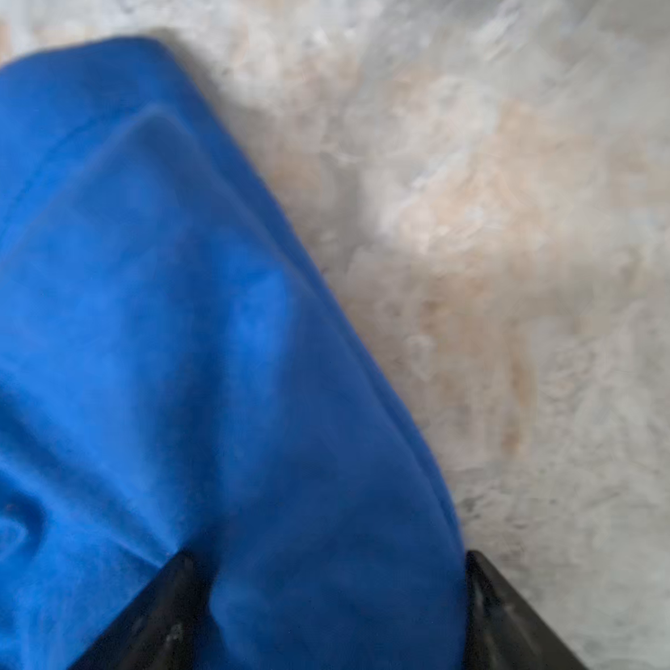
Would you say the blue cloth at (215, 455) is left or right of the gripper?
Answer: Left.
